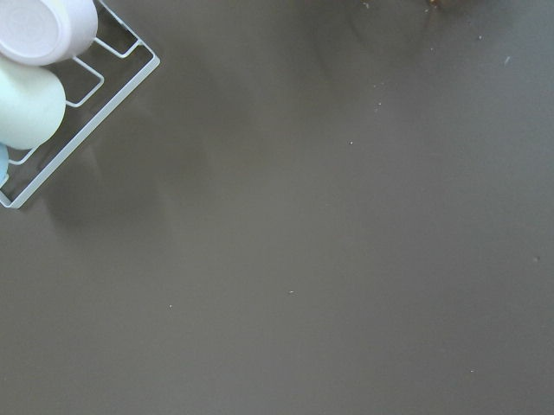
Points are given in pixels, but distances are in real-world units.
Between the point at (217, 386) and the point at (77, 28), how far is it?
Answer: 34.0 cm
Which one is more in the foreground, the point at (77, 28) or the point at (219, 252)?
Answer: the point at (77, 28)
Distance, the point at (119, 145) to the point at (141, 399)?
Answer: 26.2 cm
